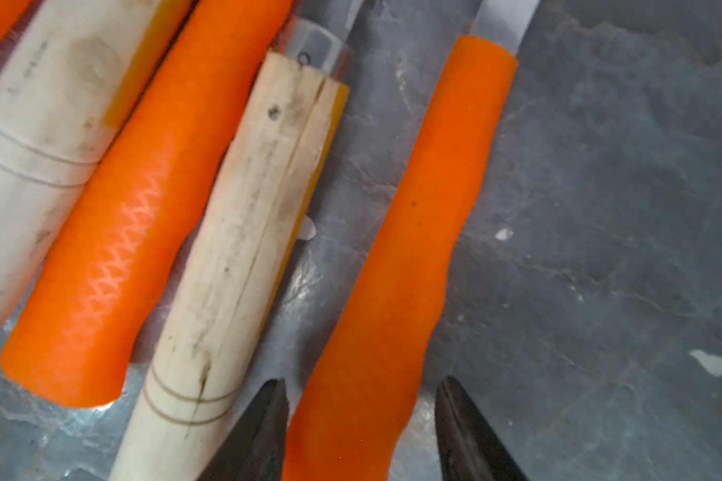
[request] If the orange handle located at (x=139, y=207) is tapped gently on its right side as the camera sees it, so it shifts a bit, are the wooden handle located at (x=270, y=170) and the orange handle located at (x=139, y=207) further apart or closer together afterwards?
[reply] further apart
[request] If the orange handle located at (x=139, y=207) and the wooden handle located at (x=270, y=170) were packed in a box in reverse order from how the photo shows them, which side would the wooden handle located at (x=270, y=170) be on, left or right?
[reply] left
